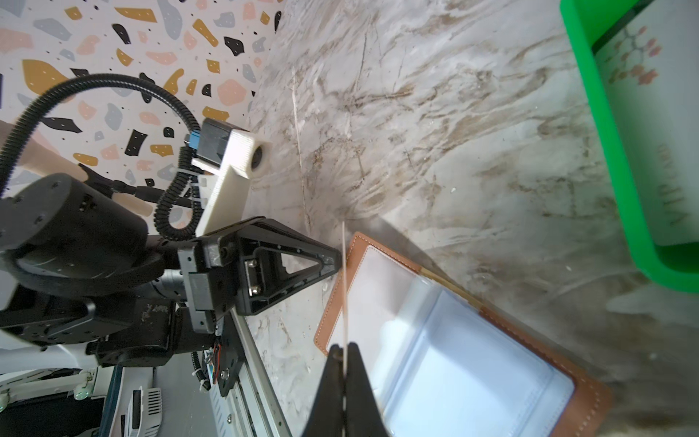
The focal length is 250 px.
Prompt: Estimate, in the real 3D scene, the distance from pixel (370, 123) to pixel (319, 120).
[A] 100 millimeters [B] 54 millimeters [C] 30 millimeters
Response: A

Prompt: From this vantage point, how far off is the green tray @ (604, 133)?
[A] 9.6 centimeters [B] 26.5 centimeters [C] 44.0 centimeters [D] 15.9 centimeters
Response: A

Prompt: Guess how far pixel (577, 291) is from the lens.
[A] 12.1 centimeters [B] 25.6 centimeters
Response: A

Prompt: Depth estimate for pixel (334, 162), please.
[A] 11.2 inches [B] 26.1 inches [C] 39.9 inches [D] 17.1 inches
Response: A

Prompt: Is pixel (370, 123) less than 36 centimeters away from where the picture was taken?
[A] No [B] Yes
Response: B

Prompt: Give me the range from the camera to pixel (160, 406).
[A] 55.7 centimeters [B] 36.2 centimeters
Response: A

